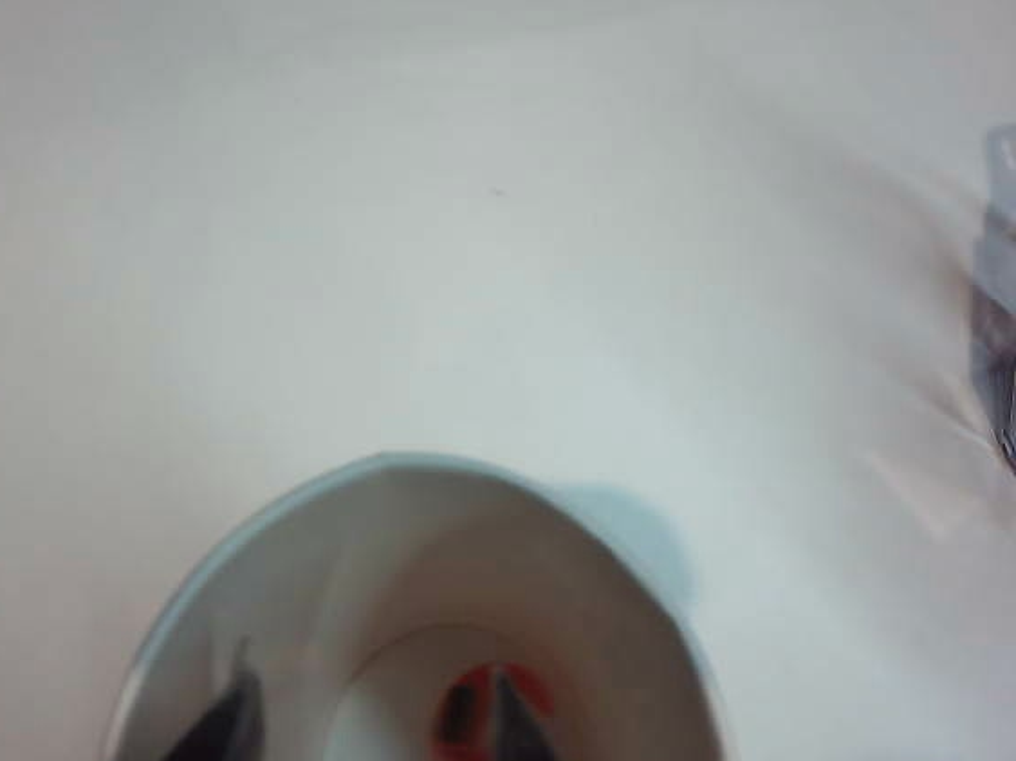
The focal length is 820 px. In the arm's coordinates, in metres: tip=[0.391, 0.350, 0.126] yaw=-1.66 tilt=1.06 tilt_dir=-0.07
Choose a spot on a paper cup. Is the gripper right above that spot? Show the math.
Paper cup: pixel (399, 574)
Going straight down, the gripper lands at: (416, 747)
Offset right in the image ~ -0.002 m
Offset up in the image ~ 0.024 m
Image right, in the arm's axes = (cos(yaw), sin(yaw)) = (cos(-1.66), sin(-1.66)) = (-0.089, -0.996)
Image up, in the arm's axes = (-sin(yaw), cos(yaw)) = (0.996, -0.089)
Move = offset right * image right + offset up * image up = -0.002 * (-0.089, -0.996) + 0.024 * (0.996, -0.089) = (0.024, 0.000) m
Goal = tip + move = (0.391, 0.350) + (0.024, 0.000) = (0.415, 0.350) m
Length of the move = sqrt(0.024**2 + 0.000**2) = 0.024 m
Lined up (within 0.02 m)? 0.024 >= 0.02, so no
